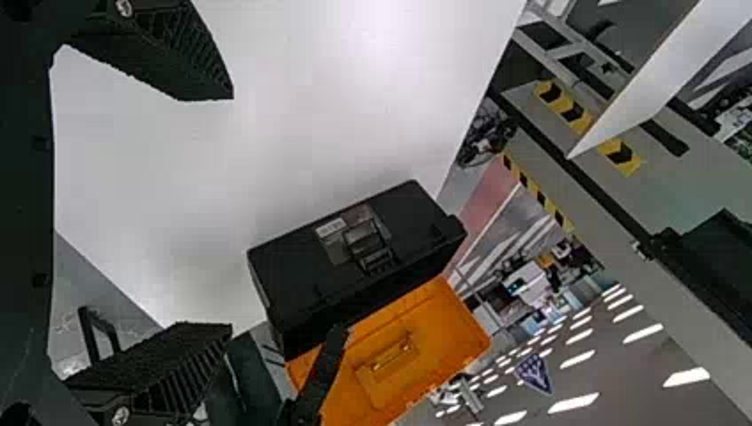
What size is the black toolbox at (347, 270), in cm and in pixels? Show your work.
Physical size ≈ 34.5 cm
Edges: (265, 306), (460, 222)
Size in the image = √((460 - 265)² + (306 - 222)²) = 212 px
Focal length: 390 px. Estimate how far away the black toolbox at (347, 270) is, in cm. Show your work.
Depth = focal length · physical size / size in the image = 390 · 34.5 / 212 = 63.5 cm
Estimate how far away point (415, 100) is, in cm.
53.8
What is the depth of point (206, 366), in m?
0.180
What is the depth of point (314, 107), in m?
0.440
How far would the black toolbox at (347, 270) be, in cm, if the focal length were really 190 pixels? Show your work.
Depth = focal length · physical size / size in the image = 190 · 34.5 / 212 = 30.9 cm
